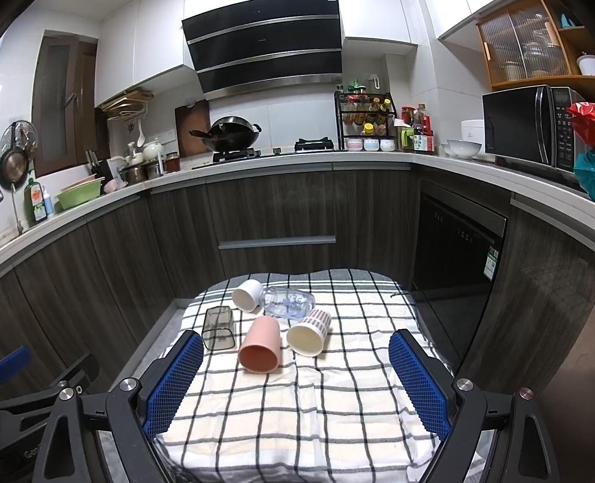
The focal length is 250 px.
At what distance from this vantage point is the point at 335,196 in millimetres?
1106

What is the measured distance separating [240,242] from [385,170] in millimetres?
773

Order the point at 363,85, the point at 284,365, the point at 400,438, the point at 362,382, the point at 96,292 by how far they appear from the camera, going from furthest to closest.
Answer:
the point at 363,85
the point at 96,292
the point at 284,365
the point at 362,382
the point at 400,438

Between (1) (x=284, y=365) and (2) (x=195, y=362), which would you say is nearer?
(2) (x=195, y=362)

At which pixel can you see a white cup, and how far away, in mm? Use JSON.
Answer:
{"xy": [248, 294], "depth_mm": 576}

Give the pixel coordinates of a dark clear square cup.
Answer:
[218, 328]

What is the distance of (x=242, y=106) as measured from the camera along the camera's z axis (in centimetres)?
147.7

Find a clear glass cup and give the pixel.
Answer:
(288, 302)

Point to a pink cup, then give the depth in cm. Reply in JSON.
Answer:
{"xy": [261, 345], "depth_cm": 38.9}

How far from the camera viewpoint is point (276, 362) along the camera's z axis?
40.3 centimetres

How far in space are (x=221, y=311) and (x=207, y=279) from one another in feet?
2.564

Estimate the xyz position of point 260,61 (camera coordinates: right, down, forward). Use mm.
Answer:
(-222, -1113, 1225)

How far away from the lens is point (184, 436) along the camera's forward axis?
0.271m

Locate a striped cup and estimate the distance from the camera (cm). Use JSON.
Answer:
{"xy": [309, 332], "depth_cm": 43.4}

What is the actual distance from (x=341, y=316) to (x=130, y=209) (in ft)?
3.623

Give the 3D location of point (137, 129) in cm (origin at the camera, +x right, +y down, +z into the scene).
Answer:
(-119.5, -88.3, 145.9)

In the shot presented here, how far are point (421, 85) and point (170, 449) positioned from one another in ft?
5.601

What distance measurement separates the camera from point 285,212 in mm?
1152

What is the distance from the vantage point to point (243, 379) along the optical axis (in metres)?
0.395

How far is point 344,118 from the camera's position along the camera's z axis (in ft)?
4.421

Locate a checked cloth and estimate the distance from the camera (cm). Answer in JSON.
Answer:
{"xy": [292, 410], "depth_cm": 32.7}

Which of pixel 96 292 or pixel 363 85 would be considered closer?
pixel 96 292

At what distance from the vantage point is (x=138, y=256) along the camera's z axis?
108.5cm
